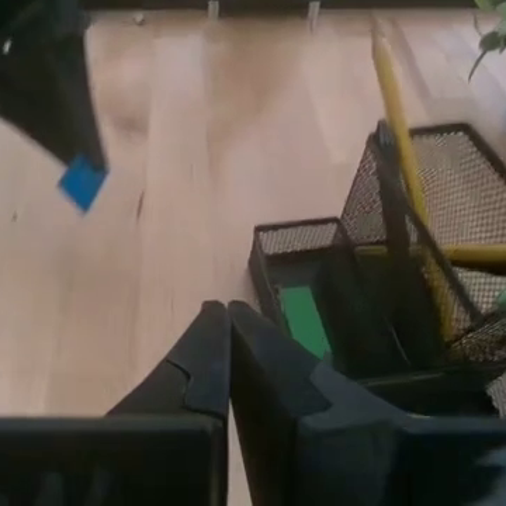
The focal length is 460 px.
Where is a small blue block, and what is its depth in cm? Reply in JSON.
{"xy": [80, 183], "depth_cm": 24.6}
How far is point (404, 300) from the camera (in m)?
0.225
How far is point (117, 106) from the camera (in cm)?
39.2
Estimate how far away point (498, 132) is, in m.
0.368
